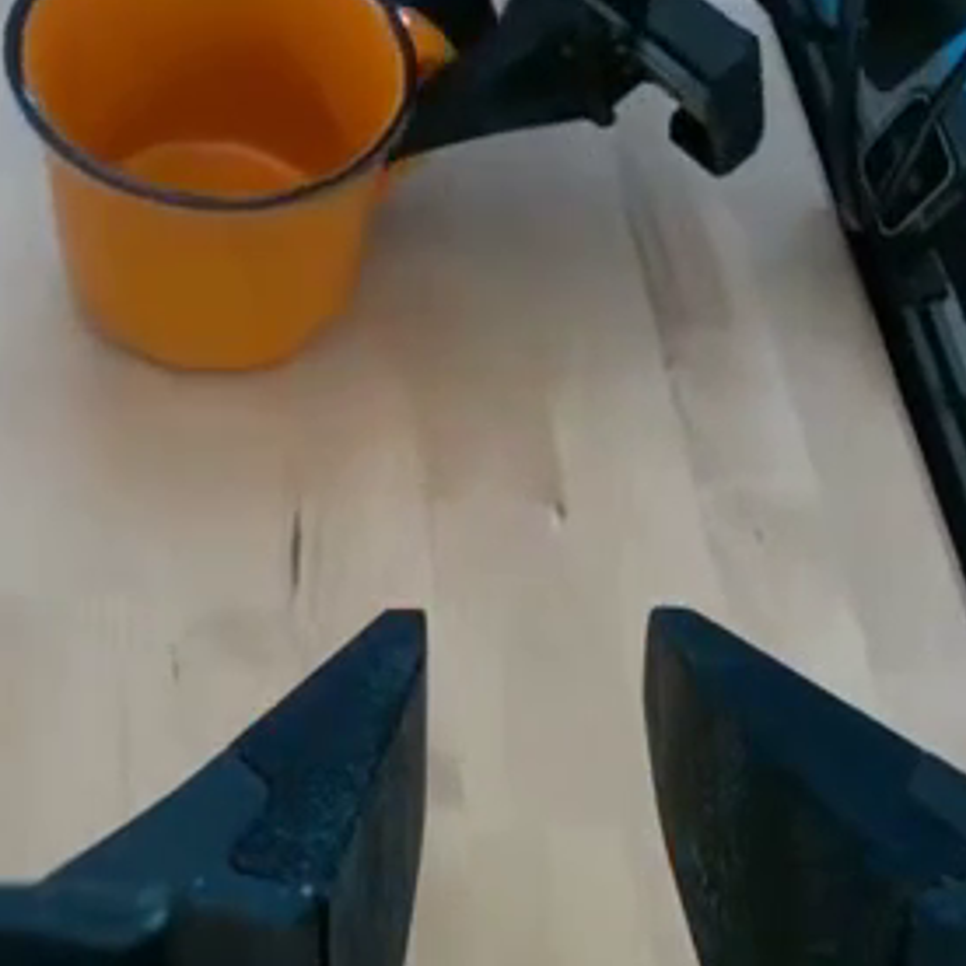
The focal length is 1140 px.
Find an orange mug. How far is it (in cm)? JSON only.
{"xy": [218, 68], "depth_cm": 38.4}
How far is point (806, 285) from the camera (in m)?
0.447
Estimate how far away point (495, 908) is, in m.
0.315
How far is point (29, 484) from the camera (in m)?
0.348
